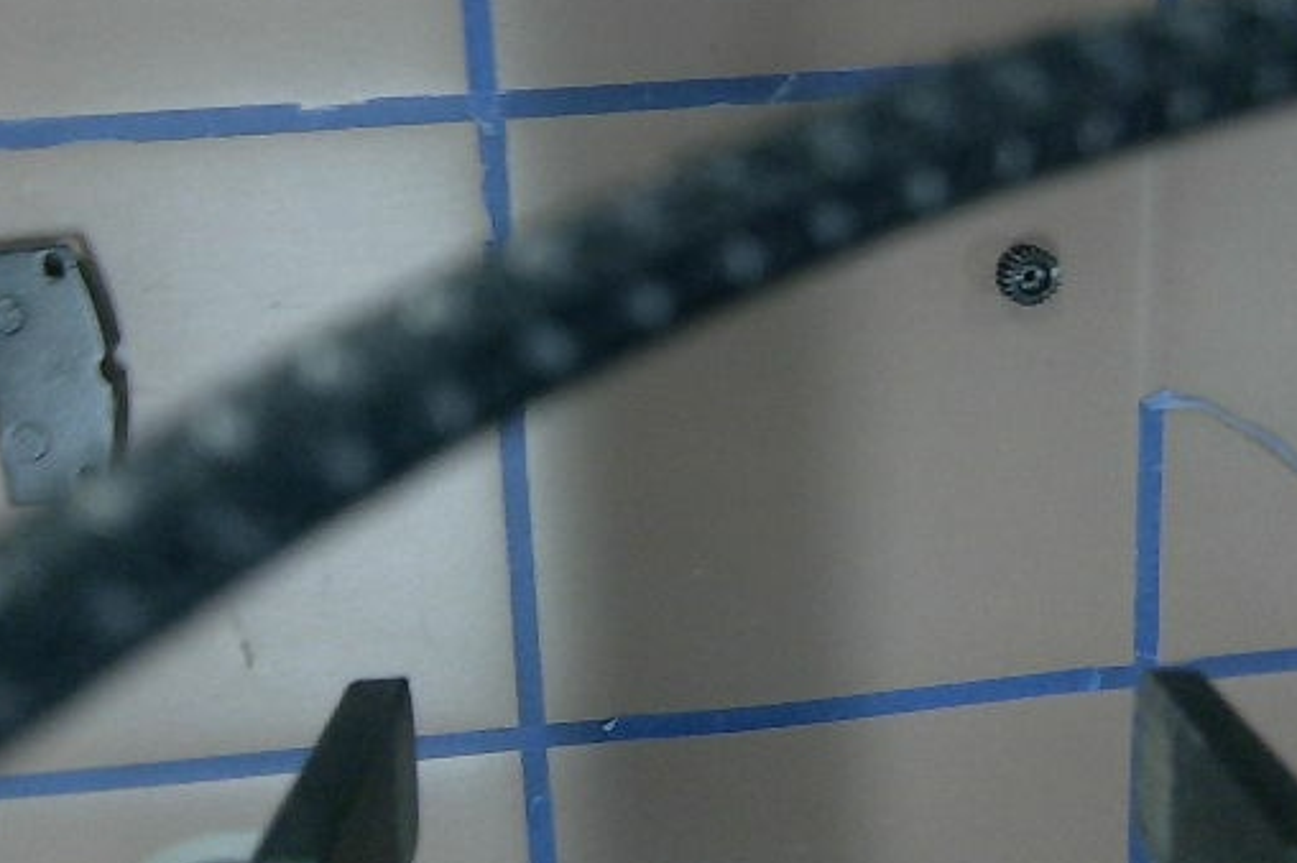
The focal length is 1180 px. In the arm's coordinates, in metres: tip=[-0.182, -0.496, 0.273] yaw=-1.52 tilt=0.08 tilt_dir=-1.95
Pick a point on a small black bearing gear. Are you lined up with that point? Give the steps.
Small black bearing gear: at (1030, 269)
Going straight down, the gripper lands at: (661, 323)
Error right in the image ~ 0.133 m
Error up in the image ~ 0.016 m
Image right, in the arm's axes = (cos(yaw), sin(yaw)) = (cos(-1.52), sin(-1.52)) = (0.051, -0.999)
Image up, in the arm's axes = (-sin(yaw), cos(yaw)) = (0.999, 0.051)
Move = error right * image right + error up * image up = 0.133 * (0.051, -0.999) + 0.016 * (0.999, 0.051) = (0.023, -0.132) m
Goal = tip + move = (-0.182, -0.496) + (0.023, -0.132) = (-0.159, -0.628) m
Distance to move = sqrt(0.023**2 + (-0.132)**2) = 0.134 m
Lined up (within 0.02 m)? 0.134 >= 0.02, so no
